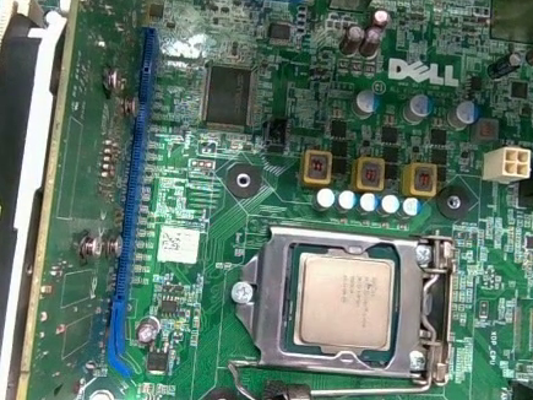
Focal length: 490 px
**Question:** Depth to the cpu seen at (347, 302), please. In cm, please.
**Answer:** I'd estimate 16.1 cm.

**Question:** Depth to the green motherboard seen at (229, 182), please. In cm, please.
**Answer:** I'd estimate 16.7 cm.

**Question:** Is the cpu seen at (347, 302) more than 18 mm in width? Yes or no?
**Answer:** yes

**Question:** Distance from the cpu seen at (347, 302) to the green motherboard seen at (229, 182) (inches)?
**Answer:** Close to 2.2 in.

